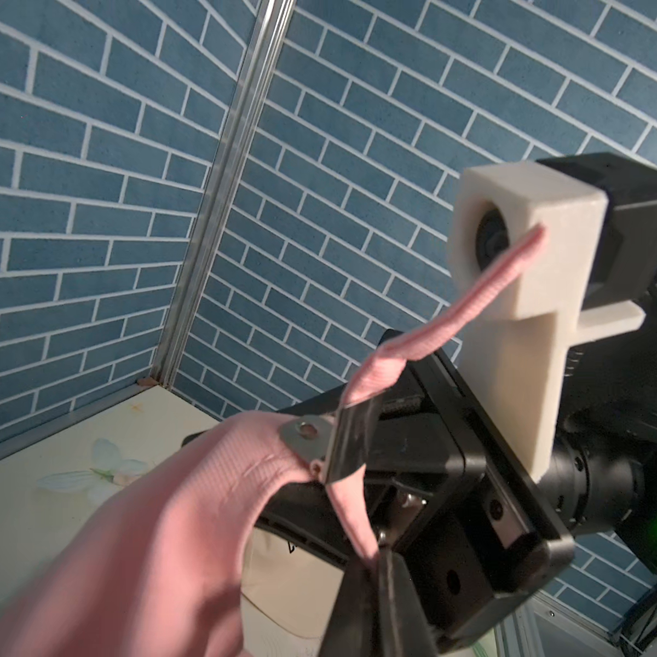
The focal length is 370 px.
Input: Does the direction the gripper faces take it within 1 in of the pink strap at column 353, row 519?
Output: Yes.
